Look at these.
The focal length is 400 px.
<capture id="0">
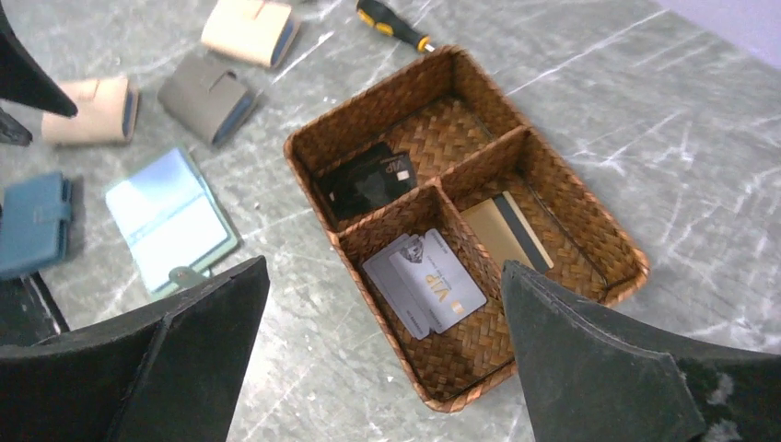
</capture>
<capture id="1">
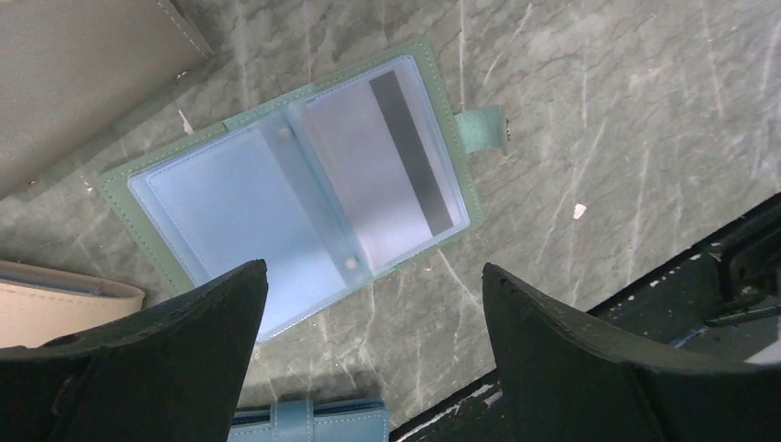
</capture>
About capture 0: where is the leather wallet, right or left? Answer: left
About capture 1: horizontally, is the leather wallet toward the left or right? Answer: left
